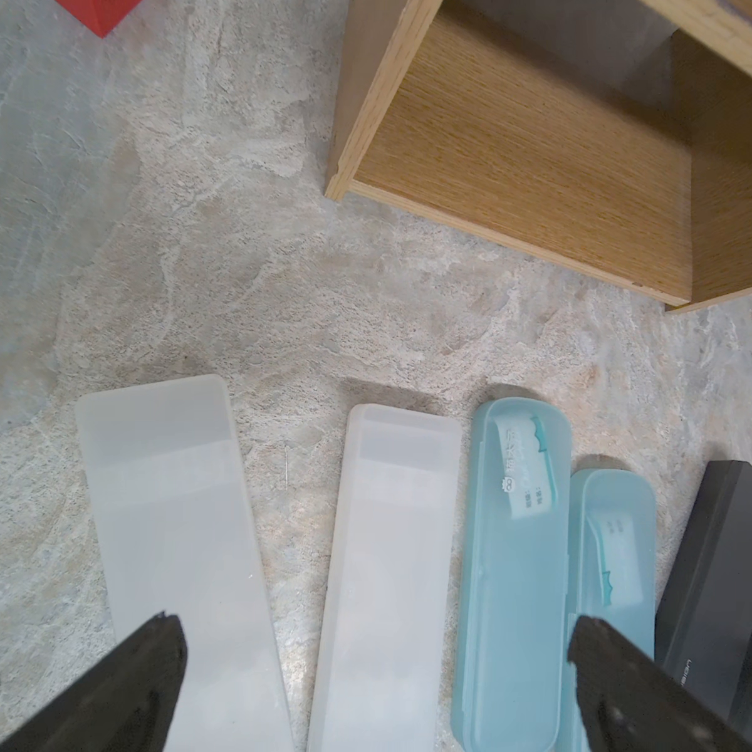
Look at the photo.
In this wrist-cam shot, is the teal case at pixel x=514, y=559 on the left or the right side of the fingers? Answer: right
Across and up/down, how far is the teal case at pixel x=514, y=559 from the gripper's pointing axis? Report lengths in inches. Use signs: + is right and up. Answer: (3.5, -5.0)
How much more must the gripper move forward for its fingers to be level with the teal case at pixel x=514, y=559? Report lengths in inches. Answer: 5.4
